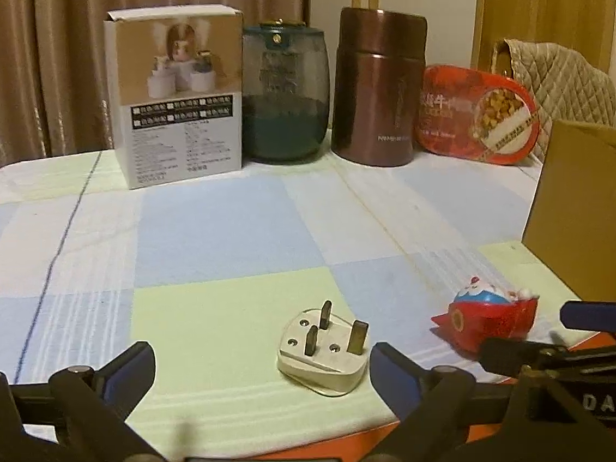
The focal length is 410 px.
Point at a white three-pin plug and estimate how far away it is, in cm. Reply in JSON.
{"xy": [324, 354], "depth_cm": 21.3}
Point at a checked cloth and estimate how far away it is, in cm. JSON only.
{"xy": [220, 241], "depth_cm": 33.9}
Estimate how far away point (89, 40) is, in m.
1.058
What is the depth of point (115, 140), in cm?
43.1
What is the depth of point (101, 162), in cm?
48.1
